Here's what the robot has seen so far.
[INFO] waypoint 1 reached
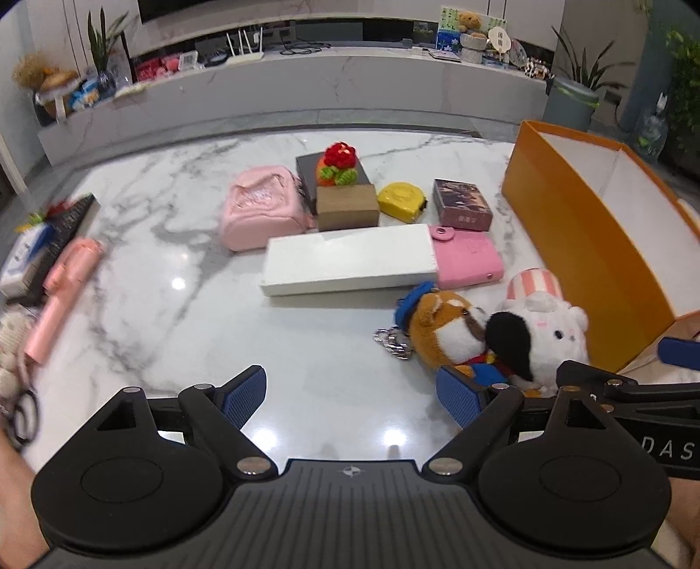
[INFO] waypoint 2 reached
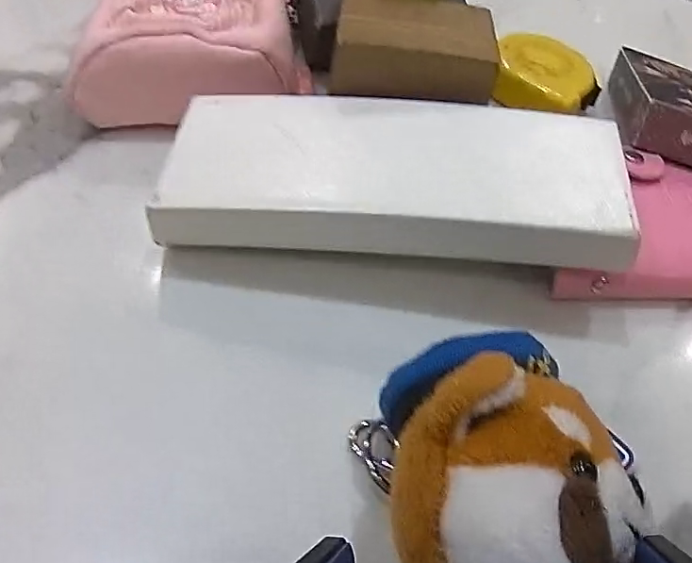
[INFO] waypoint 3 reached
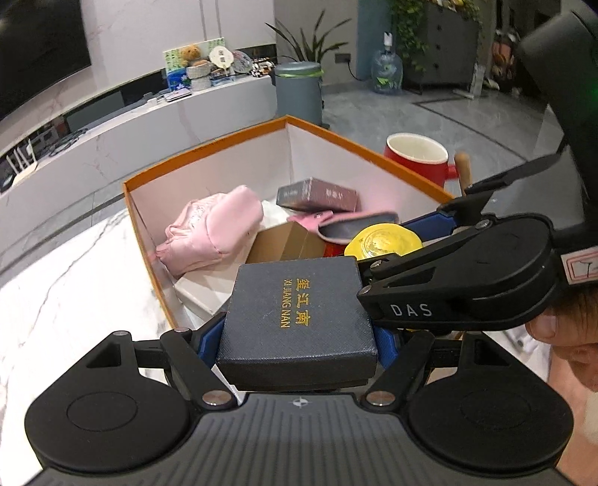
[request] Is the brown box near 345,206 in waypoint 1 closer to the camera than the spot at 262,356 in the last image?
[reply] Nope.
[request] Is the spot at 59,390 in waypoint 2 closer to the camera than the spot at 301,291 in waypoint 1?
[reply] Yep.
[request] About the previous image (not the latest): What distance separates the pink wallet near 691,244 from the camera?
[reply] 9.6 inches.
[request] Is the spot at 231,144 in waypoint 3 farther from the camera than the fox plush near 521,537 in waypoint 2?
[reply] Yep.
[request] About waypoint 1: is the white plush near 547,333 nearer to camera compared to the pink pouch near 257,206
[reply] Yep.
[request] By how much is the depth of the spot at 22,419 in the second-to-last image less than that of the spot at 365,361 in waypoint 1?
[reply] 2.9 inches.
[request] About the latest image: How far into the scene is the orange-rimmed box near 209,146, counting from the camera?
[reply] 10.9 inches.
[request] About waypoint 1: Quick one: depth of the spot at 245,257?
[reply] 13.2 inches.
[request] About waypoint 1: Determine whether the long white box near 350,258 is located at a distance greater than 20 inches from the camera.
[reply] Nope.
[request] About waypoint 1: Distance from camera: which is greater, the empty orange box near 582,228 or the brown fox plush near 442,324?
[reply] The empty orange box.
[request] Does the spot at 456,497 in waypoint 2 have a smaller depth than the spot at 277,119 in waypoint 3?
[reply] Yep.
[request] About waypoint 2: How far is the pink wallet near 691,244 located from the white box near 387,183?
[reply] 4.7 inches.
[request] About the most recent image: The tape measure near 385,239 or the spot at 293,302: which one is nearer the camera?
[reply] The spot at 293,302.
